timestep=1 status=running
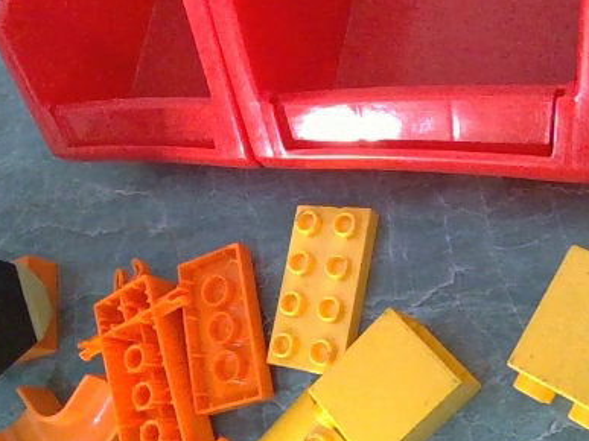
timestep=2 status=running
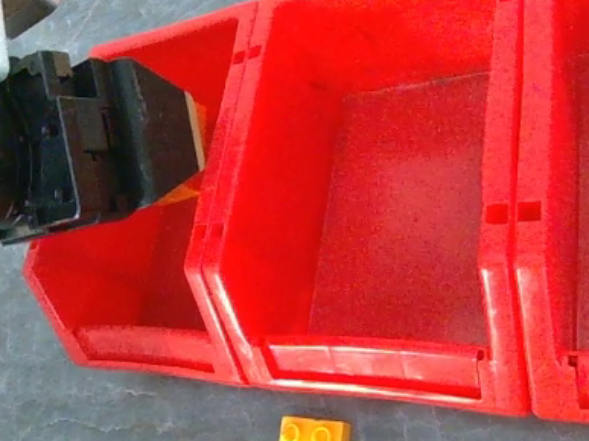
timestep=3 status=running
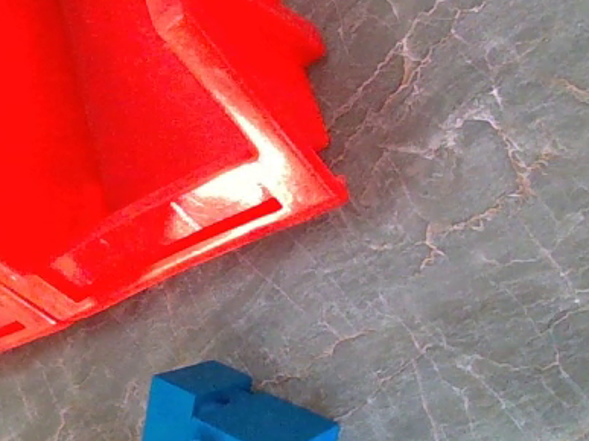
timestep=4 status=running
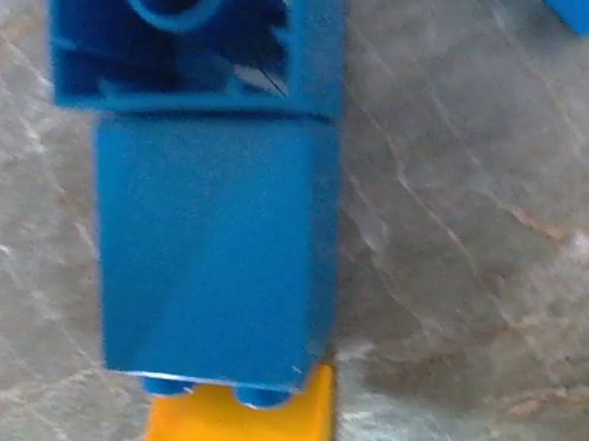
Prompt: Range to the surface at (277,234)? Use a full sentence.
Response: Looking through the camera, the surface at (277,234) is about 8 centimeters away.

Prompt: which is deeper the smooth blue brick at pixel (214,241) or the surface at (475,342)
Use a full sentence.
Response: In terms of distance to the camera, between the smooth blue brick at pixel (214,241) and the surface at (475,342) the larger belongs to the surface at (475,342).

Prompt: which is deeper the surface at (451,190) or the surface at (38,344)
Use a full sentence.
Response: Of the surface at (451,190) and the surface at (38,344), the more distant from the viewpoint is the surface at (38,344).

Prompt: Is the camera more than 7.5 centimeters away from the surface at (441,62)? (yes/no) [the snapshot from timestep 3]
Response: Yes.

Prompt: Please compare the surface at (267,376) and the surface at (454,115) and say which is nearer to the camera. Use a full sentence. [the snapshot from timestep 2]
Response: Between the surface at (267,376) and the surface at (454,115), the one more in the foreground is the surface at (267,376).

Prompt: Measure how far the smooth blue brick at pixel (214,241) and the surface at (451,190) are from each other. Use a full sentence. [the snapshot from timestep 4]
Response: The actual distance between the smooth blue brick at pixel (214,241) and the surface at (451,190) is close to 5 centimeters.

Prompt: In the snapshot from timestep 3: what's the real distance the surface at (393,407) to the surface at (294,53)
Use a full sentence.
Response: The estimated distance from the surface at (294,53) to the surface at (393,407) is 11 centimeters.

